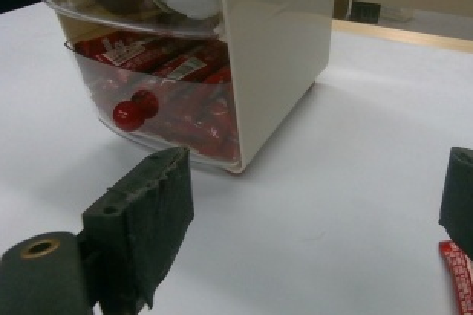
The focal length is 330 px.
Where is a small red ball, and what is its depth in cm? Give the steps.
Position in the image: (127, 112)
Opposite edges: (117, 126), (138, 105)
Size in the image = √((138 − 117)² + (126 − 105)²) = 30 px
Physical size ≈ 1.6 cm
Depth = focal length × physical size / size in the image = 330 × 1.6 / 30 = 17.6 cm
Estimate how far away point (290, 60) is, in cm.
22.4
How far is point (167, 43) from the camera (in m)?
0.234
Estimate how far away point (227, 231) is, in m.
0.195
